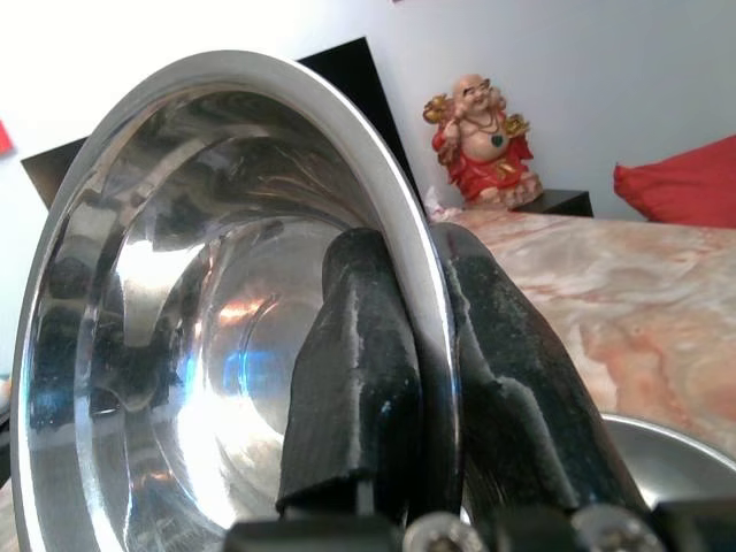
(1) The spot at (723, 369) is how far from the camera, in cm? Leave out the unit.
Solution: 32.0
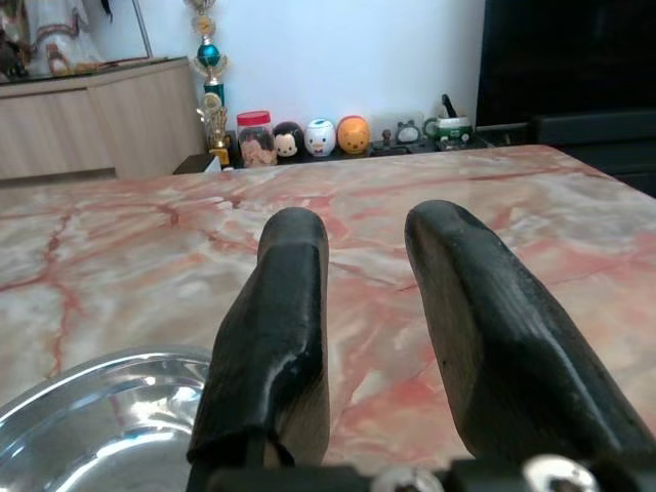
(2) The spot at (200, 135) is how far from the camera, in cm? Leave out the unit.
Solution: 129.6
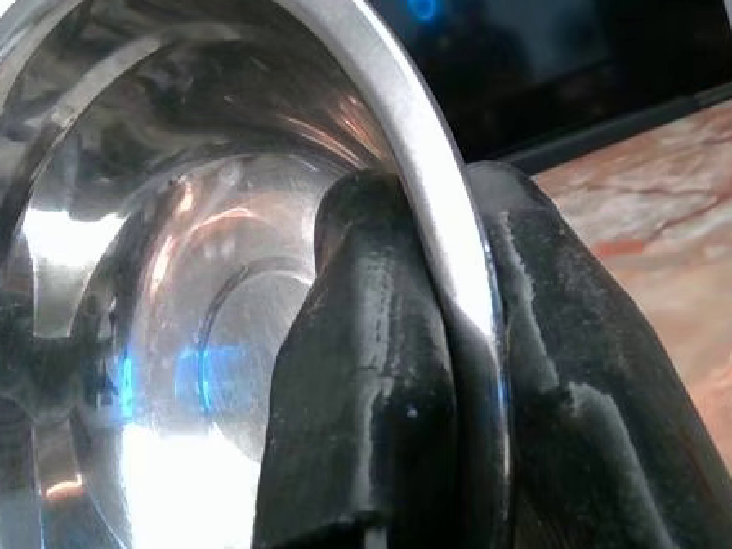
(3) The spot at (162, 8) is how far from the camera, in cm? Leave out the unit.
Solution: 11.2
